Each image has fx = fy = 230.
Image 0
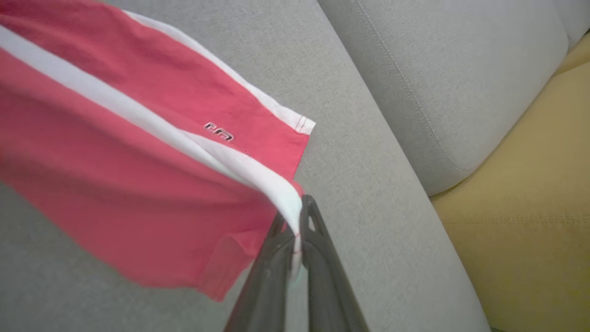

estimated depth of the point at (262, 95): 9.1 inches
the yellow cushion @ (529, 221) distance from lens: 13.5 inches
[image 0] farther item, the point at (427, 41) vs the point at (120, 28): the point at (427, 41)
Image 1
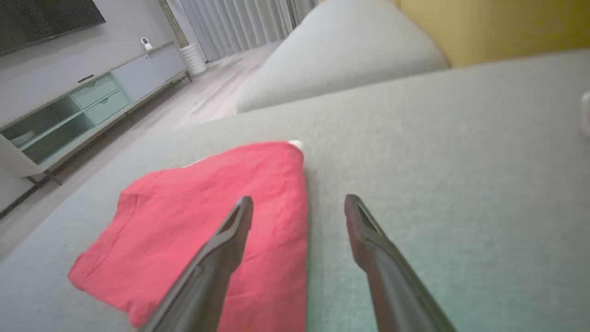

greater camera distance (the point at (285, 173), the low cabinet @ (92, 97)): the low cabinet @ (92, 97)
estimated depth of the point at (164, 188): 7.6 inches
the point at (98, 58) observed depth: 84.7 inches
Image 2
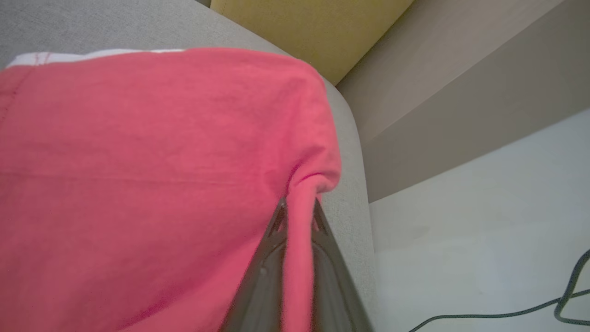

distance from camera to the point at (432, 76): 13.9 inches
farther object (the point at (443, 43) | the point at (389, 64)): the point at (389, 64)
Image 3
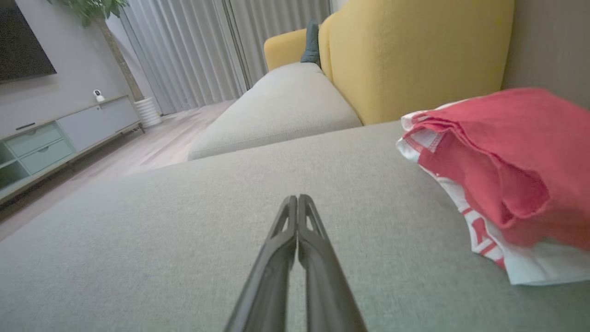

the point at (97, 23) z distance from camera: 104.9 inches
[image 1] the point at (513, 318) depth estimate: 4.4 inches
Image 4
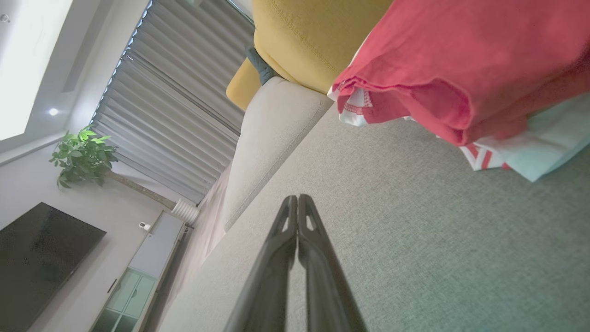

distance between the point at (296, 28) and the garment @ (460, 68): 19.3 inches
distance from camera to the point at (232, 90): 108.6 inches
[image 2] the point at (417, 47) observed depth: 15.3 inches
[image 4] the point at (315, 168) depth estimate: 12.4 inches
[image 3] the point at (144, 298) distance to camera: 8.1 inches
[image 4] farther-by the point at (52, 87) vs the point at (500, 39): 102.2 inches
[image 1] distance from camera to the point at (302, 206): 6.7 inches
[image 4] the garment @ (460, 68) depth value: 3.8 inches
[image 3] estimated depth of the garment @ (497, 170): 5.1 inches
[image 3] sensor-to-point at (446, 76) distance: 19.9 inches
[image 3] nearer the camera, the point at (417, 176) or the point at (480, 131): the point at (480, 131)
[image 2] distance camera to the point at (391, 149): 17.1 inches
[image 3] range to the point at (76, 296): 8.9 inches
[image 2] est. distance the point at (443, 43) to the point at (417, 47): 1.9 inches
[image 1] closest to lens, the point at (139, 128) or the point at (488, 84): the point at (488, 84)
